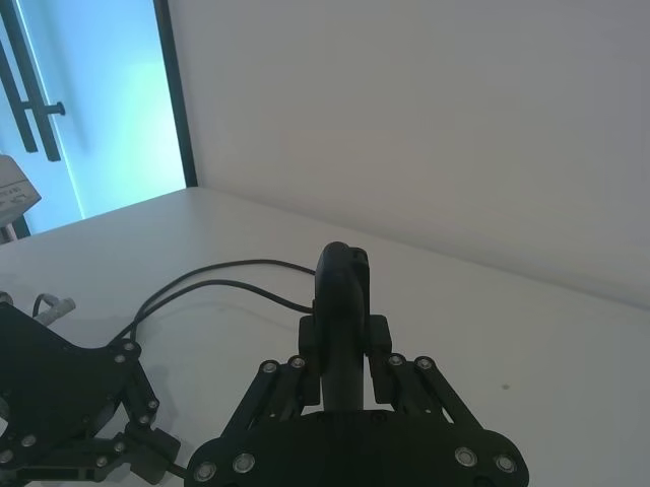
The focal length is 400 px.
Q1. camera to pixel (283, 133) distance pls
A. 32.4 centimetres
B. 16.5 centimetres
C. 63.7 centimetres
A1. C

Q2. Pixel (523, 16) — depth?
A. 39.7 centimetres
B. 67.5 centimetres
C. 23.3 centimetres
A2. A

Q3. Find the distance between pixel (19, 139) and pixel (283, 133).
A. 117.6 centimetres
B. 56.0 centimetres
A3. A

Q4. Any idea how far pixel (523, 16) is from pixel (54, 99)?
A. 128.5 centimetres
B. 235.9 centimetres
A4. A

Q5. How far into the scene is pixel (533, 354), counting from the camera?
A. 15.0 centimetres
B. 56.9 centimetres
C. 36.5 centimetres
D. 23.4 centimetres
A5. C

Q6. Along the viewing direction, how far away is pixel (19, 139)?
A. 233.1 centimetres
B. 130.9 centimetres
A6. B

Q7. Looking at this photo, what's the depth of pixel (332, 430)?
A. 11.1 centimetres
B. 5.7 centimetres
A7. A

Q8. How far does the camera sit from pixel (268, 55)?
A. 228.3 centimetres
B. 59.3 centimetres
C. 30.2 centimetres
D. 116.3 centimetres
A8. B

